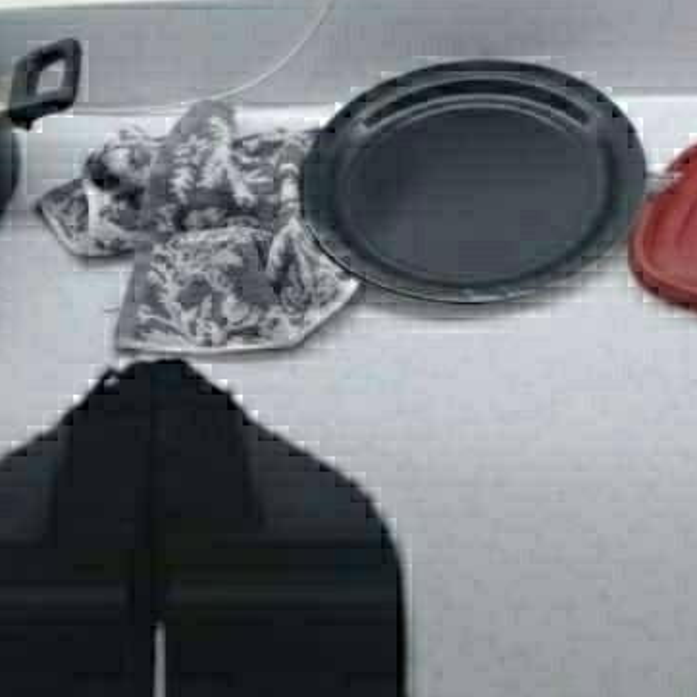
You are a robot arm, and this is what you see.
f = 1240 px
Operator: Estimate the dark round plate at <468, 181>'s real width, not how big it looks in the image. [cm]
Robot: Roughly 21.7 cm.
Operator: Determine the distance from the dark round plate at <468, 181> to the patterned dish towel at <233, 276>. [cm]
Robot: Roughly 17.1 cm.
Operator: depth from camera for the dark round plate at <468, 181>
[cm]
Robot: Roughly 81.5 cm.
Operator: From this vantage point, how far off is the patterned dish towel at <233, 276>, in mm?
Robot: Roughly 782 mm.
